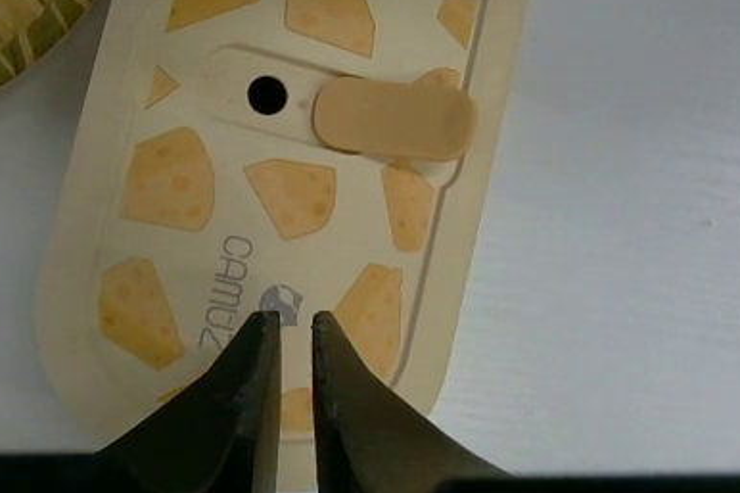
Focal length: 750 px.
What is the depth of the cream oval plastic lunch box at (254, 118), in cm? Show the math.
Real size ≈ 10.1 cm
Edges: (92, 81), (488, 172)
Size in pixels = √((488 - 92)² + (172 - 81)²) = 406 px
Distance from the camera = focal length × real size / size in pixels = 750 × 10.1 / 406 = 18.7 cm
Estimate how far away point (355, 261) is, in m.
0.186
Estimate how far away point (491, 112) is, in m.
0.191
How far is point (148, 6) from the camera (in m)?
0.181
